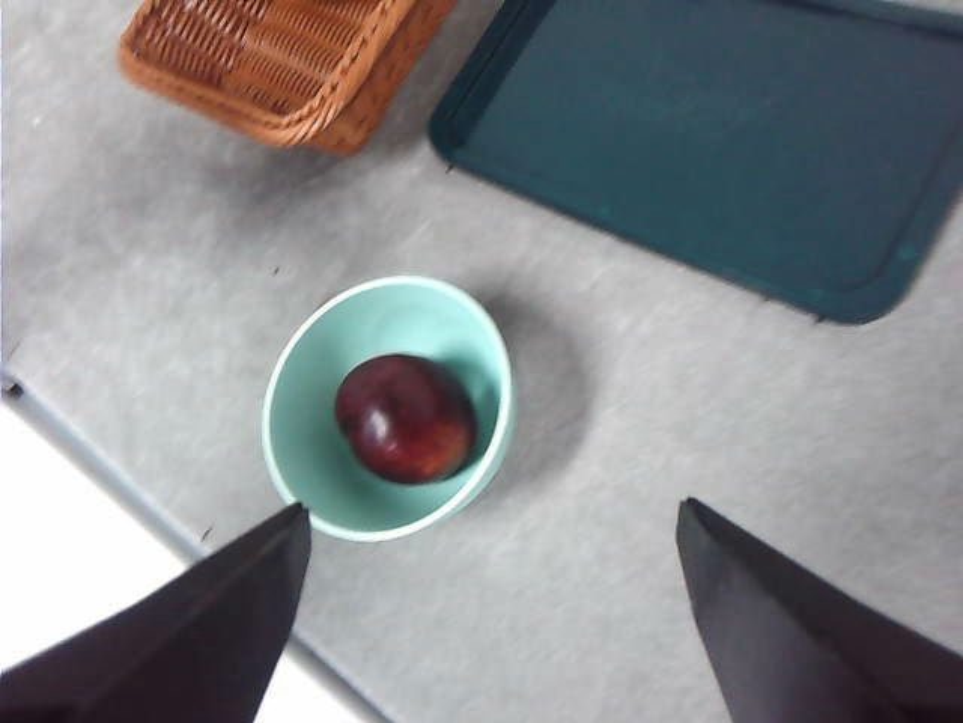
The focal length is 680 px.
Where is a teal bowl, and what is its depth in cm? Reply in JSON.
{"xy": [399, 315], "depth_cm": 31.6}
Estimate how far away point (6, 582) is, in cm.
40.5
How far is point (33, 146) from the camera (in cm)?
53.3
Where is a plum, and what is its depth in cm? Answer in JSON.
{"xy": [402, 407], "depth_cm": 28.6}
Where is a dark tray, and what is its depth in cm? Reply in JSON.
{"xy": [771, 142], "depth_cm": 33.3}
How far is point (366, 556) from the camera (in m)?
0.34
